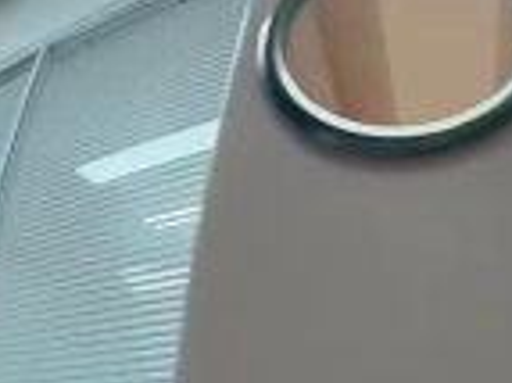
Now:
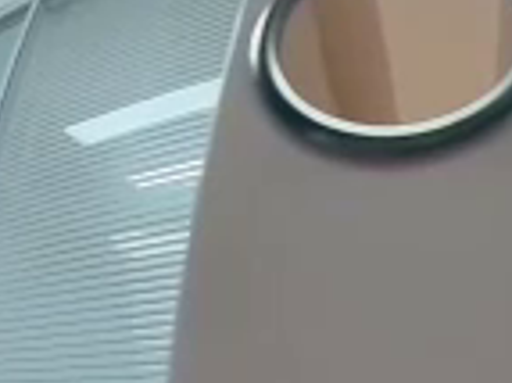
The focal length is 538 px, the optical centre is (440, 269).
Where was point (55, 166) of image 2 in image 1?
[65, 205]
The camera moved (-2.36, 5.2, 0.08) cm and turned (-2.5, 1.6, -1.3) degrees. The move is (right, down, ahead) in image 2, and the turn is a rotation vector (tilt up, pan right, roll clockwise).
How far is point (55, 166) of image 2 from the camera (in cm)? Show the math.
Match in image 1: (65, 205)
Lens distortion: too large to triangulate
Depth ≈ 108.8 cm
